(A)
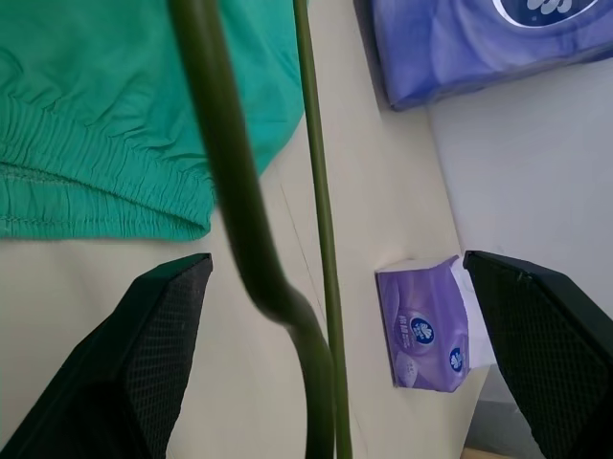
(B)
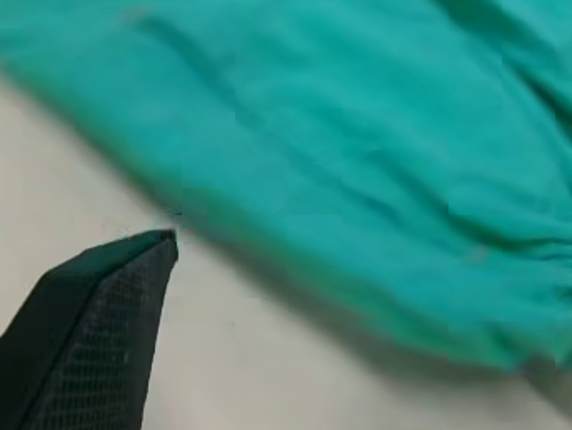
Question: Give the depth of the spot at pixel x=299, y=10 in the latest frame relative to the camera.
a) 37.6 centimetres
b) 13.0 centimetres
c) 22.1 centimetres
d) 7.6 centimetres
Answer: c)

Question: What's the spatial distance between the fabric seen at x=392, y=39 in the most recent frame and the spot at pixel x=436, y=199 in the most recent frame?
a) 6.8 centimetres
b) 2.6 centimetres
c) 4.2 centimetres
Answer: a)

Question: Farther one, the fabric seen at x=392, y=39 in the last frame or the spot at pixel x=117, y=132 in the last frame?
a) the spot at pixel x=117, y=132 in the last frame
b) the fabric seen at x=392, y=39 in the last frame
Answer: b)

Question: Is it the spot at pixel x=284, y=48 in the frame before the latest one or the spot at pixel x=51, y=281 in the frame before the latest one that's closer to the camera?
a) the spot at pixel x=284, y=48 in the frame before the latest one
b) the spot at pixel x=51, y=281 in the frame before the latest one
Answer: b)

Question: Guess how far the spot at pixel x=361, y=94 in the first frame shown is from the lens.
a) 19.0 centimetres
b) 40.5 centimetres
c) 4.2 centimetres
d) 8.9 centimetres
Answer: b)

